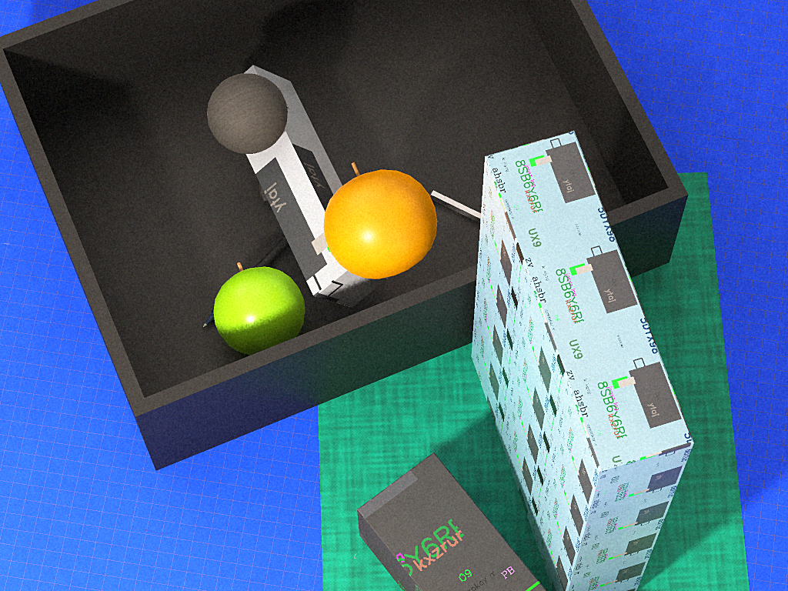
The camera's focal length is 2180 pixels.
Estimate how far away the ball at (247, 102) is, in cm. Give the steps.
Real span ≈ 5.6 cm
Edge pixels: (247, 73), (247, 153)
Apparent span = 153 - 73 = 80 px
Distance = focal length · real span / apparent span = 2180 · 5.6 / 80 = 152.6 cm
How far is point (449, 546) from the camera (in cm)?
144.0
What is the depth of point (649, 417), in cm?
118.9
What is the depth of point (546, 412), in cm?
129.9
